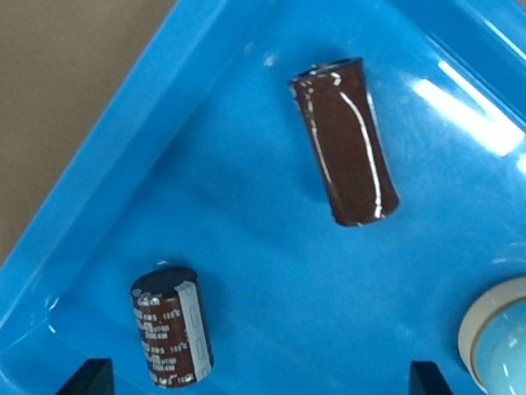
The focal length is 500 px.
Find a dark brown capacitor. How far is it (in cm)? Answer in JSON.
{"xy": [166, 295], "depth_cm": 20.8}
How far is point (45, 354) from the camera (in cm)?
23.3
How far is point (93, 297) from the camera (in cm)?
23.8
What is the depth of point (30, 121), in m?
0.213
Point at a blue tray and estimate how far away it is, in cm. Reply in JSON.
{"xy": [524, 167], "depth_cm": 21.9}
